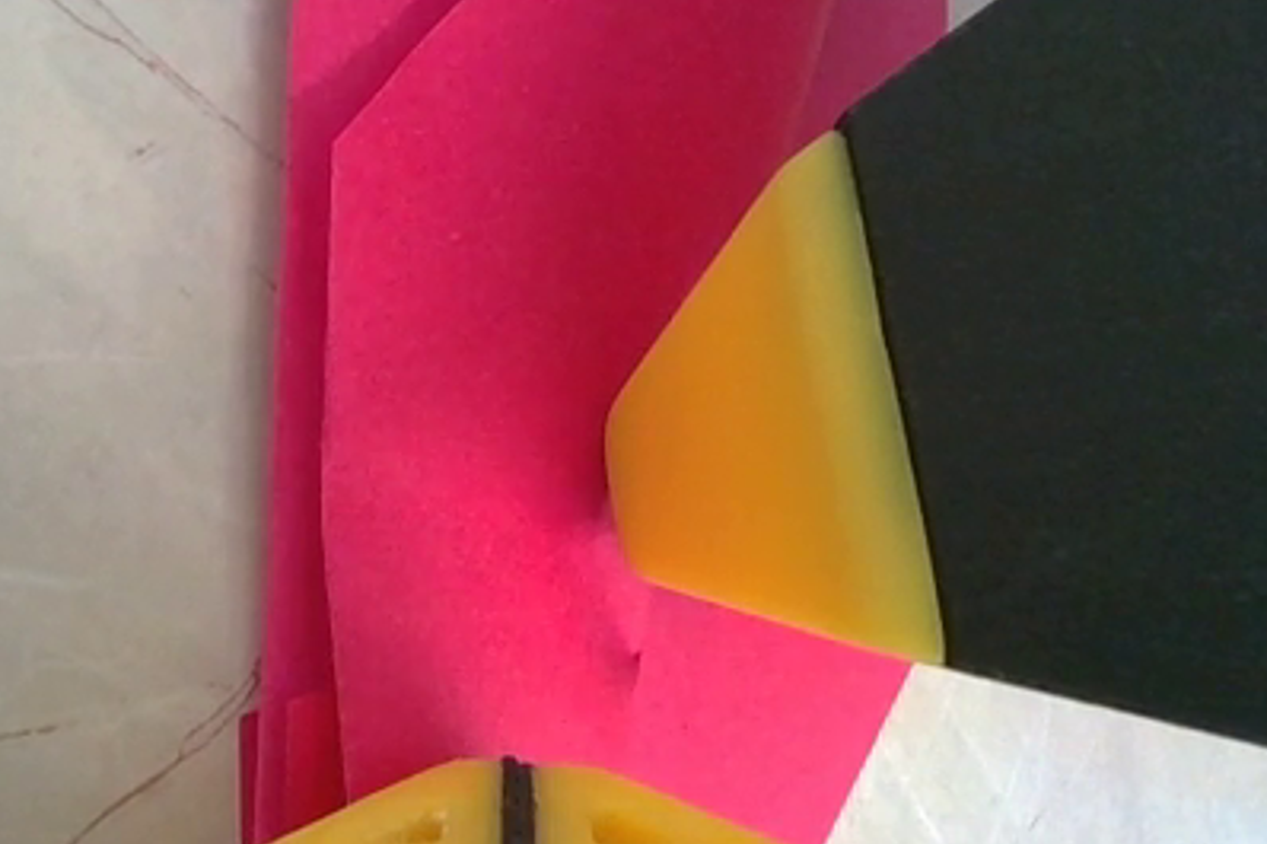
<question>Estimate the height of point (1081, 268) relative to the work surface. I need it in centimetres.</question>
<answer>Measured up from the work surface, point (1081, 268) is at 5.2 cm.</answer>
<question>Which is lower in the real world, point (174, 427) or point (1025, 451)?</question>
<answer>The one that's lower is point (174, 427).</answer>
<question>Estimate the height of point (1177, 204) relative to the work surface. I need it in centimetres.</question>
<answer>Point (1177, 204) is 5.7 cm above the work surface.</answer>
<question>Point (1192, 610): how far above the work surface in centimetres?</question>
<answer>Measured up from the work surface, point (1192, 610) is at 5.8 cm.</answer>
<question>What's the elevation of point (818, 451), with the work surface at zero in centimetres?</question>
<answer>Relative to the work surface, the height of point (818, 451) is 3.4 cm.</answer>
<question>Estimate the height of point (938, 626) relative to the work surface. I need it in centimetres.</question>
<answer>Measured up from the work surface, point (938, 626) is at 4.3 cm.</answer>
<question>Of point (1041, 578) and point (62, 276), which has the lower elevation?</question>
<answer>Of point (1041, 578) and point (62, 276), point (62, 276) is lower.</answer>
